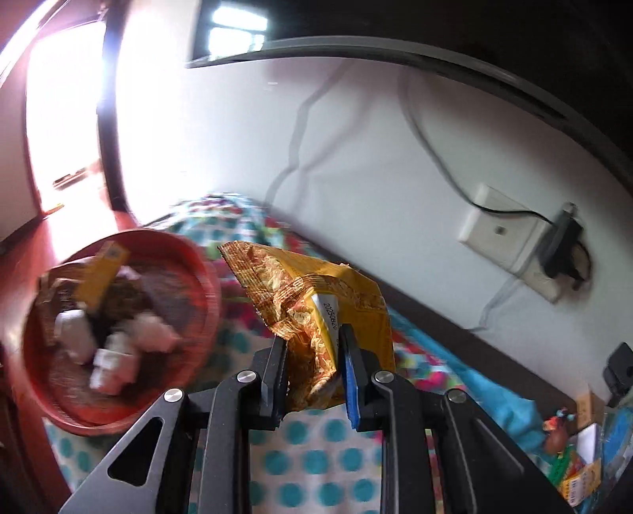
**Point to the tray.**
(198, 285)

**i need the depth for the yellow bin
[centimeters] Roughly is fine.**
No yellow bin in view, so I can't say.

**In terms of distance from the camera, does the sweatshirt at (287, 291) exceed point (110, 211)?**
I don't see any sweatshirt in this image.

**Locate the yellow snack bag with one point.**
(301, 293)

